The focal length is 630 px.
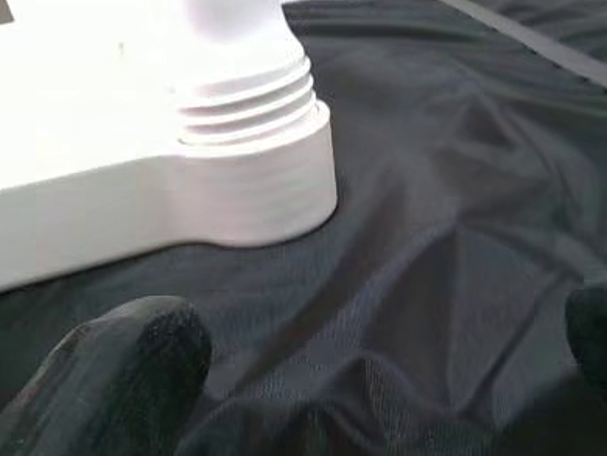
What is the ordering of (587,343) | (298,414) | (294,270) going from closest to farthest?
(587,343)
(298,414)
(294,270)

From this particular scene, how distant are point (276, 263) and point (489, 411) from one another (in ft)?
0.276

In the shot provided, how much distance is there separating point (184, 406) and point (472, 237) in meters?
0.117

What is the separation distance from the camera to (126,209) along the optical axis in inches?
8.29

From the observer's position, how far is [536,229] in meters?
0.186

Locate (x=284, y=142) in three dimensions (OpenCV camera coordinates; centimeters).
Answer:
(-0.5, -2.5, 18.8)

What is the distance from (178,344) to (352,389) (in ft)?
0.200

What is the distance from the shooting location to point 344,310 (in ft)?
0.550

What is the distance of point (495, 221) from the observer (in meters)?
0.193

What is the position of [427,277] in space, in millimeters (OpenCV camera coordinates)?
(35, 14, 174)

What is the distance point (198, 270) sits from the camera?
0.205 meters

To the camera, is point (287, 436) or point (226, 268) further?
point (226, 268)

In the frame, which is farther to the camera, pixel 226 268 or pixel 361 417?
pixel 226 268

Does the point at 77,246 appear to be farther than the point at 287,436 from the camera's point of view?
Yes

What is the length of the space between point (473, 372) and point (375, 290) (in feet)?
0.123

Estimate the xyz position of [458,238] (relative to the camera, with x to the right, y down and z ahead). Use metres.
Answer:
(0.046, 0.003, 0.187)

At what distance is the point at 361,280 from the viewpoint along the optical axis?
178 mm

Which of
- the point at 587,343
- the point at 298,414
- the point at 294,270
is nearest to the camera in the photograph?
the point at 587,343

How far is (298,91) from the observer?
7.55 inches

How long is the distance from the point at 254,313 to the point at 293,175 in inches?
1.74

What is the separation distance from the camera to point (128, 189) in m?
0.206

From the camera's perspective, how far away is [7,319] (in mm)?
207
